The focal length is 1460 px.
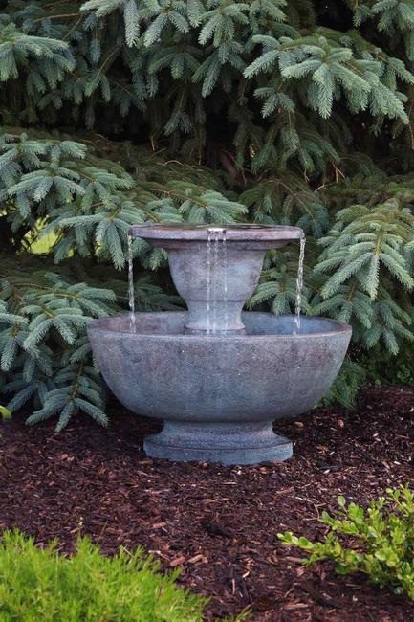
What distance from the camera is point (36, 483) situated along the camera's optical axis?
6558 millimetres

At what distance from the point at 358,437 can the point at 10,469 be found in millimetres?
2023

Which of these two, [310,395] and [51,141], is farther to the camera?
[51,141]

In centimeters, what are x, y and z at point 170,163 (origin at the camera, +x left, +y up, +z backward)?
(23, 95, -939)

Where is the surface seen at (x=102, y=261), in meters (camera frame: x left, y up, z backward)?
(0.69, 0.33, -9.67)

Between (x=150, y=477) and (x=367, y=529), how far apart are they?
69.1 inches

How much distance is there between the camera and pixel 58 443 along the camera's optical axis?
24.0ft

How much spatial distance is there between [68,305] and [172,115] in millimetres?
2150

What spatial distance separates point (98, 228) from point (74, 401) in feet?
2.99

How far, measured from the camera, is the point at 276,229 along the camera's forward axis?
6978 mm

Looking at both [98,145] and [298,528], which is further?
[98,145]

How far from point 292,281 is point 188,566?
2.98 metres

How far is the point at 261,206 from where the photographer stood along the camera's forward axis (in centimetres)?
898

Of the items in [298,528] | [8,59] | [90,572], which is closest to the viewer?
[90,572]

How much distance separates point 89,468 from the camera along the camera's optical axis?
268 inches

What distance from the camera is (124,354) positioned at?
666cm

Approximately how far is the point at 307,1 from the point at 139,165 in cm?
149

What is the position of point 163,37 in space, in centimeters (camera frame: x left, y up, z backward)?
(26, 164, -874)

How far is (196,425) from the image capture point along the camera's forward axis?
6995 mm

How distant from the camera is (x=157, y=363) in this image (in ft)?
21.6

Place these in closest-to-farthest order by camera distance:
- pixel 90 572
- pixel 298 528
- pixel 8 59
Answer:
pixel 90 572 → pixel 298 528 → pixel 8 59

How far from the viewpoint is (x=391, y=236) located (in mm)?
7579

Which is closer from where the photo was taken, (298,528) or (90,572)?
(90,572)
